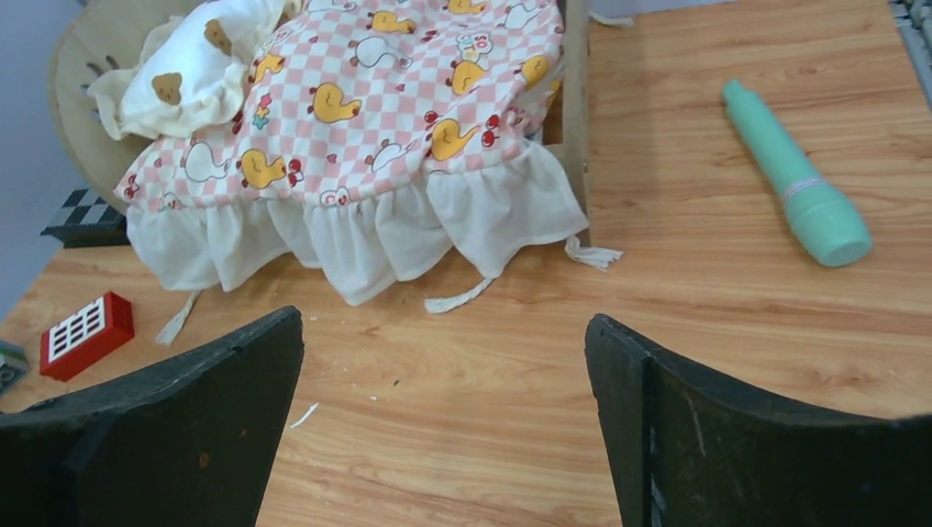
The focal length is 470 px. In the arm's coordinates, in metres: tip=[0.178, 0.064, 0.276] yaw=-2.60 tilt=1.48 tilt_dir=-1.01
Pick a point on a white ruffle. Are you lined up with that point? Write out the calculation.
White ruffle: at (496, 209)
Going straight down, the gripper lands at: (547, 473)
Offset right in the image ≈ -0.011 m
Offset up in the image ≈ 0.182 m
Image right, in the arm's axes = (cos(yaw), sin(yaw)) = (cos(-2.60), sin(-2.60)) = (-0.857, -0.516)
Image up, in the arm's axes = (-sin(yaw), cos(yaw)) = (0.516, -0.857)
Move = offset right × image right + offset up × image up = -0.011 × (-0.857, -0.516) + 0.182 × (0.516, -0.857) = (0.103, -0.150) m
New position = tip + move = (0.178, 0.064) + (0.103, -0.150) = (0.281, -0.086) m
Length of the move = √(0.103² + (-0.150)²) = 0.182 m
Lined up (within 0.02 m)? 0.182 ≥ 0.02, so no
